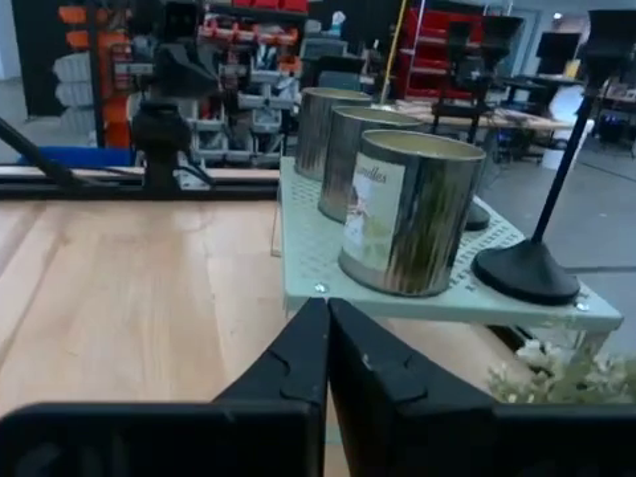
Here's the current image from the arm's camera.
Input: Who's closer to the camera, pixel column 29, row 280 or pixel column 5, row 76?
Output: Pixel column 29, row 280
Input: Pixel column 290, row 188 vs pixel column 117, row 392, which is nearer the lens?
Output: Pixel column 117, row 392
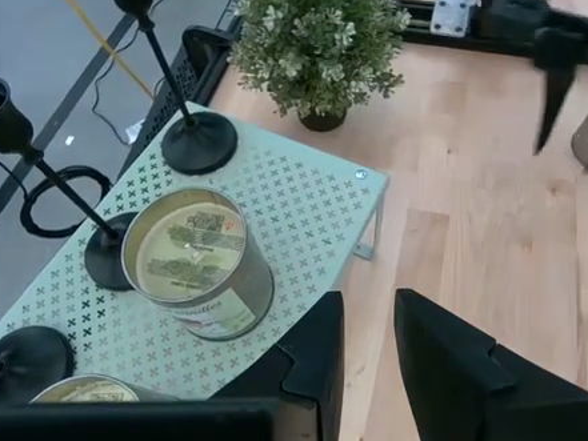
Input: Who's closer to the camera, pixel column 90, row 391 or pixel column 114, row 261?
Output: Pixel column 90, row 391
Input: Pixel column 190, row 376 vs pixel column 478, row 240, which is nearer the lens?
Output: Pixel column 190, row 376
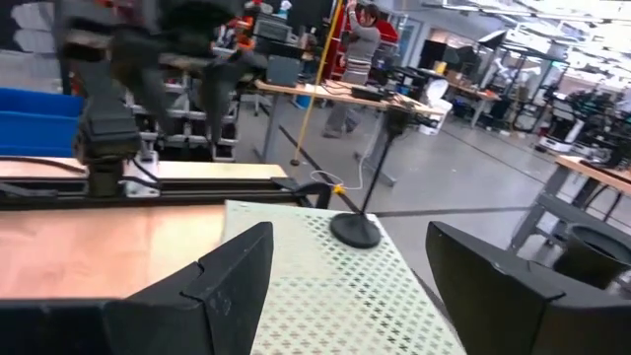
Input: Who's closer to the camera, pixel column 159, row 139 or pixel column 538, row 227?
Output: Pixel column 159, row 139
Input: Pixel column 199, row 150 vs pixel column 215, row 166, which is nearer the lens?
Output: Pixel column 215, row 166
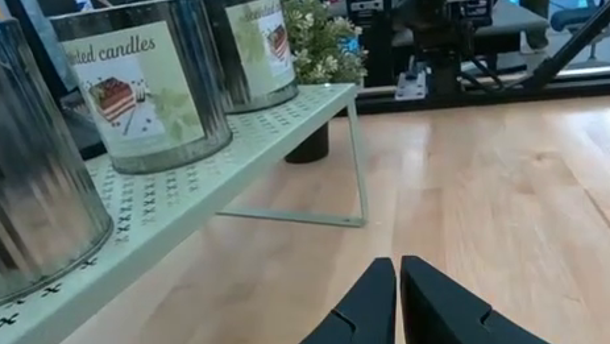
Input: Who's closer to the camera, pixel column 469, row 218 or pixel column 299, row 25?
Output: Pixel column 469, row 218
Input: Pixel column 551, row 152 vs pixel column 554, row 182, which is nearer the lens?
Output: Pixel column 554, row 182
